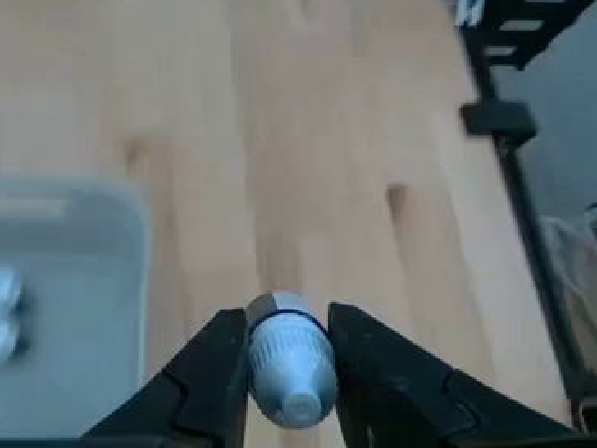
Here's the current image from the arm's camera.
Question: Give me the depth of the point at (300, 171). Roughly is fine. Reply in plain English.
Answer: The camera is 35 centimetres from the point at (300, 171).

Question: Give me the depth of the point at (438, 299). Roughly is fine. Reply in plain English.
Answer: The camera is 34 centimetres from the point at (438, 299).

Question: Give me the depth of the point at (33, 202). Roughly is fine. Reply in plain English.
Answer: The camera is 25 centimetres from the point at (33, 202).

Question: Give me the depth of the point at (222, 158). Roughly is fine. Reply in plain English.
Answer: The camera is 34 centimetres from the point at (222, 158).

